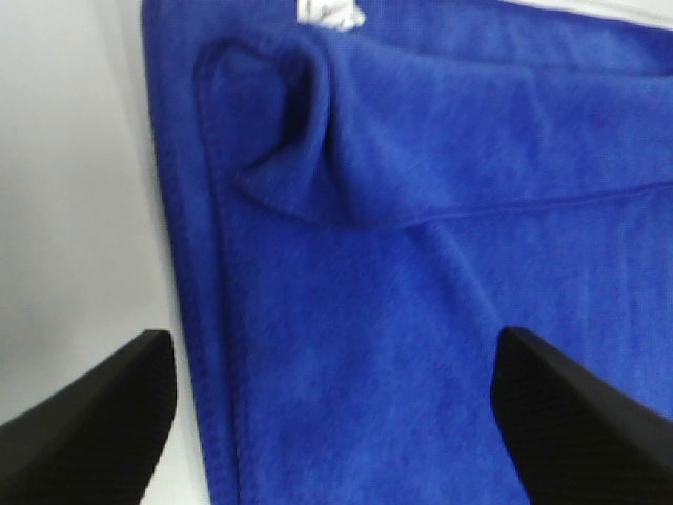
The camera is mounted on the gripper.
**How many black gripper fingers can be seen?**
Two

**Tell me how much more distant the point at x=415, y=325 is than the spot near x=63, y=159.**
0.057 m

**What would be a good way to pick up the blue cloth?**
Pinch a raised fold and lift gently

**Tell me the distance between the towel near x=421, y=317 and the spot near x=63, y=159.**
0.141 m

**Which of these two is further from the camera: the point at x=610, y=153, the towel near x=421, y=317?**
the point at x=610, y=153

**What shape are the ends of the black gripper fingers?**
Rounded

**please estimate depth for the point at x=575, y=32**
0.291 m

